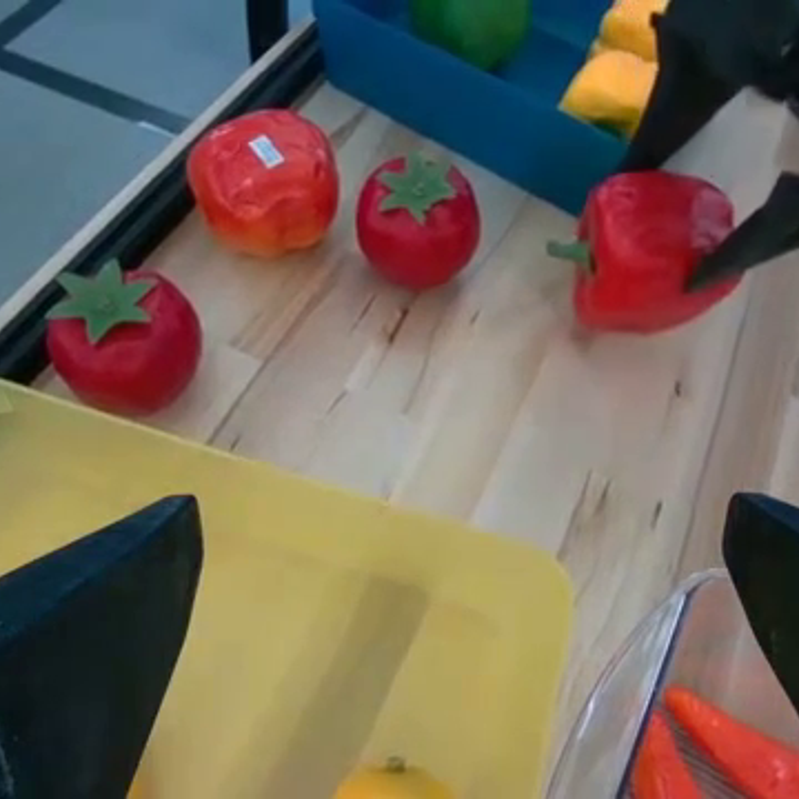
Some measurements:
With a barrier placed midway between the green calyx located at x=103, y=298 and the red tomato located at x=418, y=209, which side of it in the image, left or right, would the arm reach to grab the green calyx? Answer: Left
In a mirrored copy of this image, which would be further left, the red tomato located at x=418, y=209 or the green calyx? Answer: The red tomato
